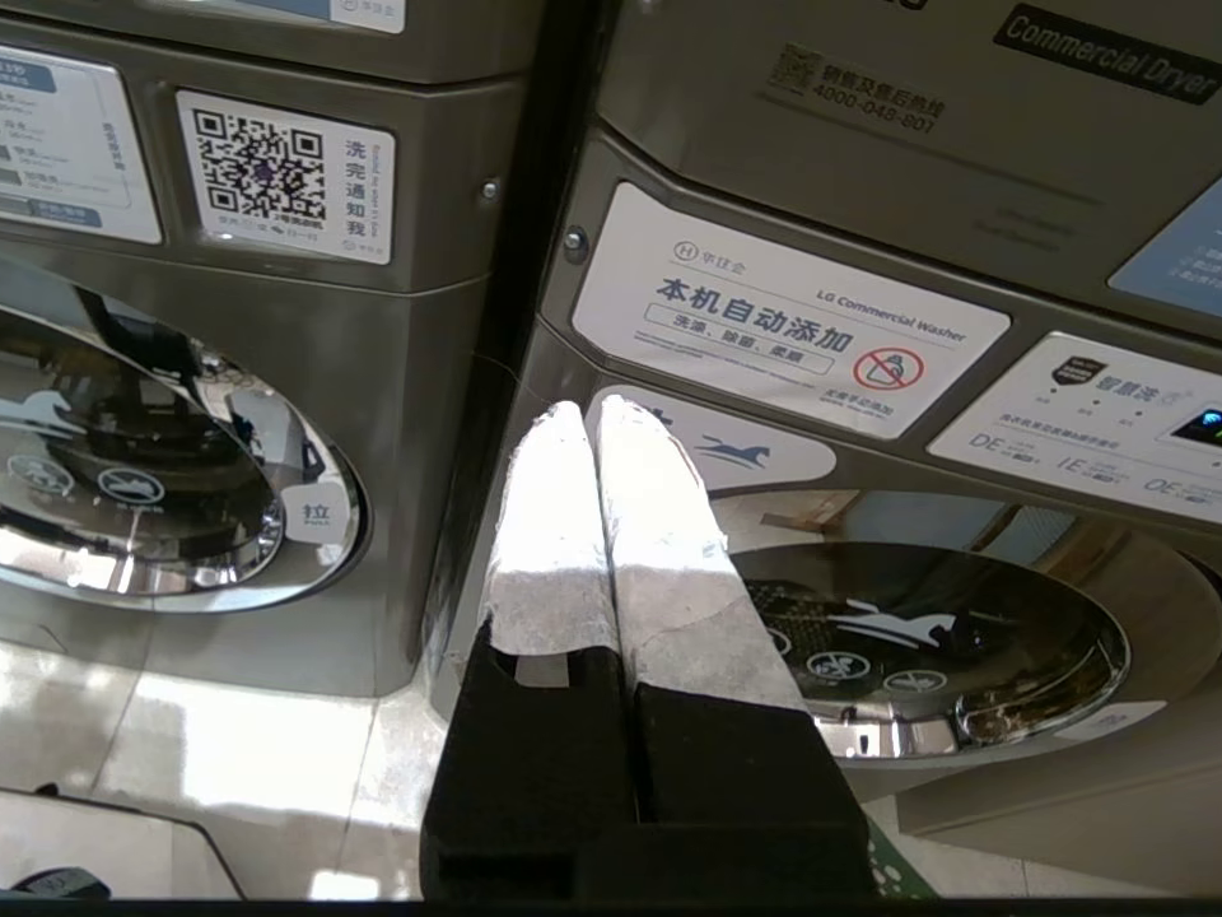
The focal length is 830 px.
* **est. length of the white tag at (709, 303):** 0.189 m
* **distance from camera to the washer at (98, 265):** 0.457 m
